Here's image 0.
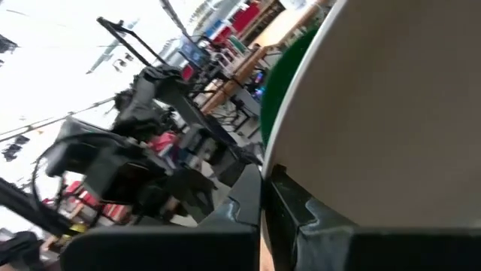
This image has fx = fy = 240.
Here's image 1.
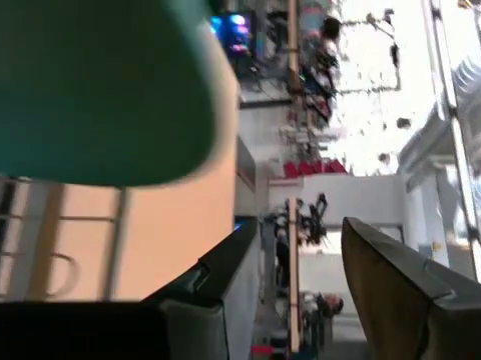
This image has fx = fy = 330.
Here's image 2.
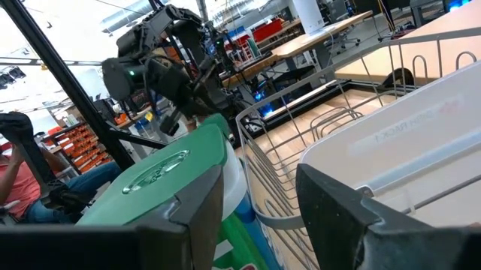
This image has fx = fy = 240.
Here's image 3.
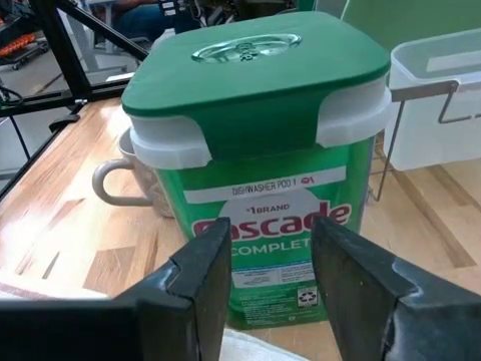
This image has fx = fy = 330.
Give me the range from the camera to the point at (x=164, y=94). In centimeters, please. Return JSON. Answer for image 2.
{"estimate_cm": 45.7}

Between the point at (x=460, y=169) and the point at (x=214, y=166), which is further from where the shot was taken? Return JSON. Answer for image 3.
{"estimate": "point at (x=460, y=169)"}

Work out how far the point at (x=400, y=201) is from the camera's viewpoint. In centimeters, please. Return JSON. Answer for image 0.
{"estimate_cm": 14.9}

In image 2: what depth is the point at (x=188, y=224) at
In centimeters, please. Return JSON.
{"estimate_cm": 5.7}

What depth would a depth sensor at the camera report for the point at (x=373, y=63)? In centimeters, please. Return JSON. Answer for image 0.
{"estimate_cm": 10.9}

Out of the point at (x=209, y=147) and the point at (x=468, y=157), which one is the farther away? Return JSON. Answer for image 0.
{"estimate": "point at (x=209, y=147)"}

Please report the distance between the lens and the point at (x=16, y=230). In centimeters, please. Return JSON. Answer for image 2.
{"estimate_cm": 3.3}

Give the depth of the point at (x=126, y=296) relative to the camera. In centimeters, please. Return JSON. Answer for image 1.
{"estimate_cm": 46.3}

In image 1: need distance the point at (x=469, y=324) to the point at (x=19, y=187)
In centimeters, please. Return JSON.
{"estimate_cm": 35.0}

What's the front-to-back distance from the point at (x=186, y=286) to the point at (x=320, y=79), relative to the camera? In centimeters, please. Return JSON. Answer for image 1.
{"estimate_cm": 329.6}

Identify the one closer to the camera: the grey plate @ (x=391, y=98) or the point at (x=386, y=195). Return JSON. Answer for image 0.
{"estimate": "grey plate @ (x=391, y=98)"}

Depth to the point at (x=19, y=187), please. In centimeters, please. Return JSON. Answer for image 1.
{"estimate_cm": 30.7}

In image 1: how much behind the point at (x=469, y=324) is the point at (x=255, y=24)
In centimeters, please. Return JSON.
{"estimate_cm": 288.0}

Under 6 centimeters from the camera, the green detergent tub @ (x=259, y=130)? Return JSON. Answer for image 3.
{"estimate": false}

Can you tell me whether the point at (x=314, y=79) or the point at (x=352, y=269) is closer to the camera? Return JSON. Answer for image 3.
{"estimate": "point at (x=352, y=269)"}

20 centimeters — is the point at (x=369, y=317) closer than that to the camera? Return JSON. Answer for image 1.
{"estimate": true}

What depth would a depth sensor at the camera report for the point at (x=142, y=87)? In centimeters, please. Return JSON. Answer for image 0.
{"estimate_cm": 45.6}

